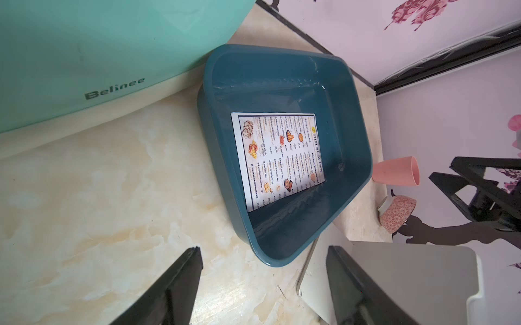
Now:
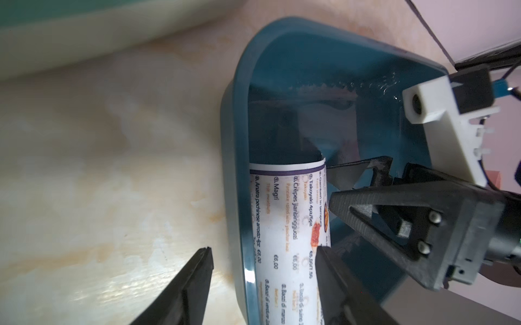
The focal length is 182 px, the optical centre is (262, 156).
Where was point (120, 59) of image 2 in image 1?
[145, 111]
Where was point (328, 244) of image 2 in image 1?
moved
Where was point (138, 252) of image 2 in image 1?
[161, 232]
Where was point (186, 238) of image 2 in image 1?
[191, 222]
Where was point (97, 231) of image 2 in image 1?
[135, 218]
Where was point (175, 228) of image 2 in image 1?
[183, 214]
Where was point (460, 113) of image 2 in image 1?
moved
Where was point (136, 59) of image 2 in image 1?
[153, 109]
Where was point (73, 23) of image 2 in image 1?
[132, 96]
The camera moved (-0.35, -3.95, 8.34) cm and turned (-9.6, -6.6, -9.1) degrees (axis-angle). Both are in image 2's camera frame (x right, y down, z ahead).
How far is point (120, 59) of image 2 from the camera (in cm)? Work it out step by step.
Match in image 1: (145, 111)
Lens distortion: small, but non-square pixels can throw off triangulation
Estimated depth ≈ 11.5 cm
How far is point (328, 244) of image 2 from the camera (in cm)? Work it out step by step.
Match in image 1: it moved, so can't triangulate
Estimated depth ≈ 13.8 cm
